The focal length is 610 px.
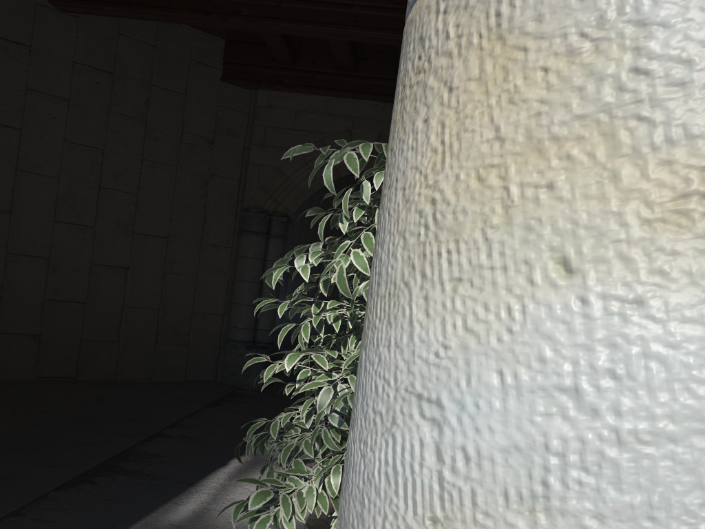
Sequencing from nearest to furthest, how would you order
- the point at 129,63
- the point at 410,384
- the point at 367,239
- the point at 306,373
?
1. the point at 410,384
2. the point at 367,239
3. the point at 306,373
4. the point at 129,63

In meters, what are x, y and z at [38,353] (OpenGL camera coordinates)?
(-2.67, -0.51, -5.18)

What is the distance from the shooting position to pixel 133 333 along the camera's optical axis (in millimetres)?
5631

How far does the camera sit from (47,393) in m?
4.78

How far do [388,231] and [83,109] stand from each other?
18.6 feet

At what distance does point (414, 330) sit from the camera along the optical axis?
22 centimetres

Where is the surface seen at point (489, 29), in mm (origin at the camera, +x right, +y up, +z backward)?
(46, 88, -203)

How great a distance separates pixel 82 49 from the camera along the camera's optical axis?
16.9 ft

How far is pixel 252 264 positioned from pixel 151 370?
1.38m

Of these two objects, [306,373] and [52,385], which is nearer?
[306,373]

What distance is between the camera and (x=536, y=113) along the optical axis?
187 millimetres

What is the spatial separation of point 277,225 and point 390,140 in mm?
5888

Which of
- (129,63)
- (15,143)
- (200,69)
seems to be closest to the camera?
(15,143)

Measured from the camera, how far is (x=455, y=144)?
211 millimetres

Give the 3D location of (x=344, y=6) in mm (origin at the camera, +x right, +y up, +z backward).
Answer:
(-56, 2011, -4285)

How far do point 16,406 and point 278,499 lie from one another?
12.3 ft

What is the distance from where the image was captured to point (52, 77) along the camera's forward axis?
5046mm

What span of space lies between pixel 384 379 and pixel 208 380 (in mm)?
6116

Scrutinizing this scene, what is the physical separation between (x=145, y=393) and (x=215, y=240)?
1638 millimetres

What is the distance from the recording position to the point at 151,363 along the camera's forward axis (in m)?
5.76

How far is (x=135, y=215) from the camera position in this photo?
5.55m

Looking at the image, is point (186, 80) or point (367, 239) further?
point (186, 80)

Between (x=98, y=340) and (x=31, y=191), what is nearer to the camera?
(x=31, y=191)
